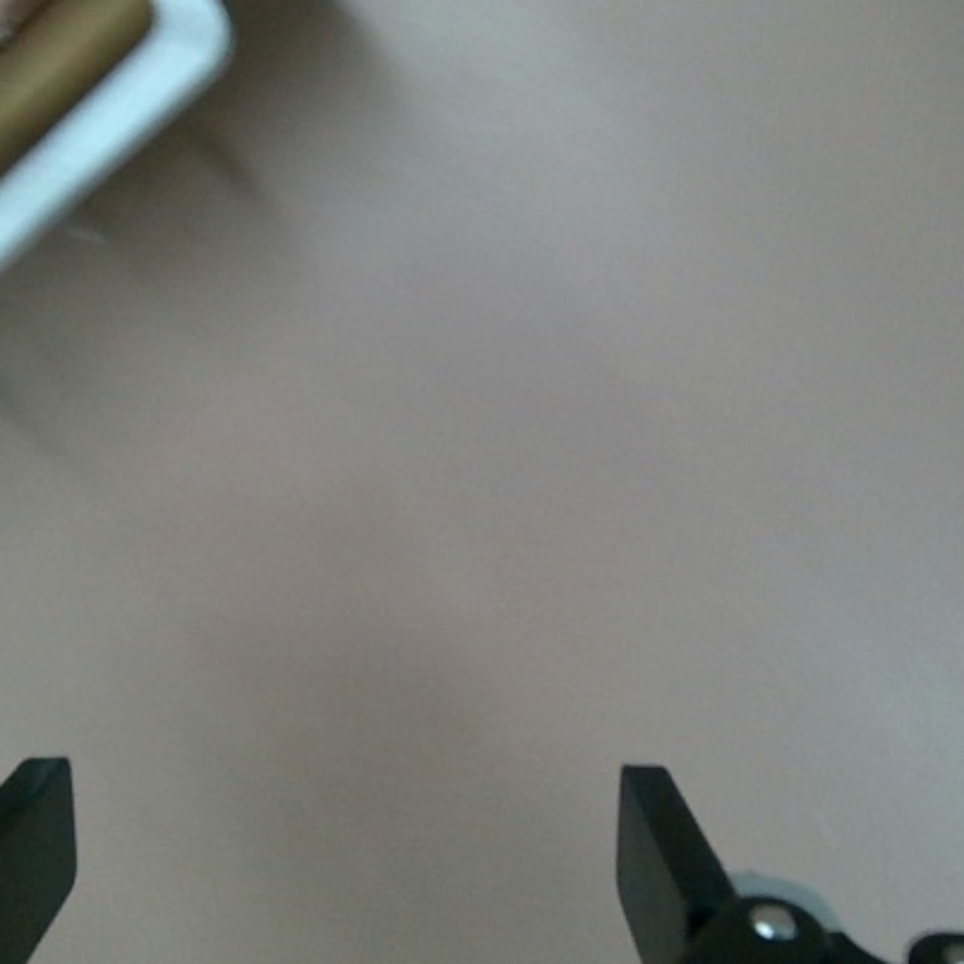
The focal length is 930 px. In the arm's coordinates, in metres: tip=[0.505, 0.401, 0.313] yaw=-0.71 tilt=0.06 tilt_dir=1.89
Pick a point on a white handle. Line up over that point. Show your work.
White handle: at (183, 51)
Going straight down, the gripper lands at: (421, 512)
Error right in the picture ≈ -0.075 m
Error up in the picture ≈ 0.186 m
Picture right, in the arm's axes = (cos(yaw), sin(yaw)) = (cos(-0.71), sin(-0.71)) = (0.758, -0.652)
Picture up, in the arm's axes = (-sin(yaw), cos(yaw)) = (0.652, 0.758)
Move = error right × picture right + error up × picture up = -0.075 × (0.758, -0.652) + 0.186 × (0.652, 0.758) = (0.064, 0.190) m
Goal = tip + move = (0.505, 0.401) + (0.064, 0.190) = (0.569, 0.591) m
Length of the move = √(0.064² + 0.190²) = 0.200 m
Already lined up (within 0.02 m)? 0.200 ≥ 0.02, so no
